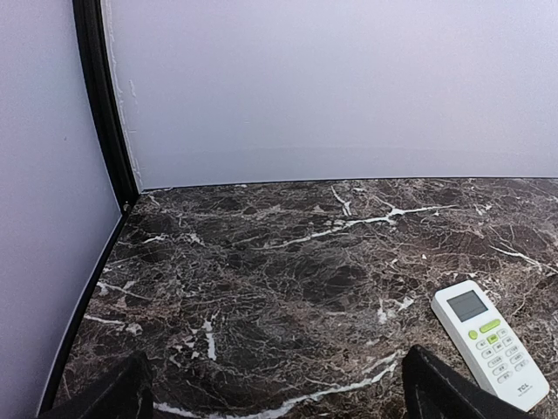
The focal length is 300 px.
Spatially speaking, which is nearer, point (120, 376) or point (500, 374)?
point (120, 376)

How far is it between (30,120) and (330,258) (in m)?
0.350

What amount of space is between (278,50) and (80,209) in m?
0.328

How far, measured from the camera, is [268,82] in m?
0.379

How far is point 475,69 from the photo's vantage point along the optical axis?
366 mm

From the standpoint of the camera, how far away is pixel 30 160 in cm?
23.5

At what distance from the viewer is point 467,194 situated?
39.8cm

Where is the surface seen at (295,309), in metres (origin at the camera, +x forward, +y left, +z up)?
(0.251, -0.021, -0.086)

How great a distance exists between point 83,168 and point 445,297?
441 millimetres

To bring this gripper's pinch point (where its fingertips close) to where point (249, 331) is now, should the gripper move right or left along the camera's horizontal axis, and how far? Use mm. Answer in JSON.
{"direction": "left", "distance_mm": 21}

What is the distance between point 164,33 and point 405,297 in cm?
42.2

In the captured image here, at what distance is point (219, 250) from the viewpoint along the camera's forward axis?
0.317m

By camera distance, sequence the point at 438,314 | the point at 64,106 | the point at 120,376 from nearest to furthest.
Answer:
1. the point at 120,376
2. the point at 438,314
3. the point at 64,106

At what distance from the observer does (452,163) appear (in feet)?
1.504

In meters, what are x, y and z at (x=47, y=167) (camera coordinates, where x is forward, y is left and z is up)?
(0.263, 0.246, 0.048)

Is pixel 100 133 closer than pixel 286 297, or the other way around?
pixel 286 297

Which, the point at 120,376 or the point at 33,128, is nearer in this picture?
the point at 120,376

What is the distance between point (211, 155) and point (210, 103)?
0.264 ft

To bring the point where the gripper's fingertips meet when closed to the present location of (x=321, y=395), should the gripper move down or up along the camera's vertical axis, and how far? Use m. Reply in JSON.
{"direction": "down", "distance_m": 0.079}

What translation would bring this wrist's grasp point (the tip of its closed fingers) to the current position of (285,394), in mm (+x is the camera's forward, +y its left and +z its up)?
(95, -8, -78)

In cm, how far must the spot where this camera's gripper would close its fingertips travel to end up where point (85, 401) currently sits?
6.3

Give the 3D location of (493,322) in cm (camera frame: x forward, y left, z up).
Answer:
(20.0, -19.4, -9.8)

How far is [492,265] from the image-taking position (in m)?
0.275

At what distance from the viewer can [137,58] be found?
13.68 inches

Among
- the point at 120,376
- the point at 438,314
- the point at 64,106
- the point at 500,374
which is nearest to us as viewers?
the point at 120,376

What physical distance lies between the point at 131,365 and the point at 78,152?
1.137 ft

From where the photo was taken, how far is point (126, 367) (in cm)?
7.7
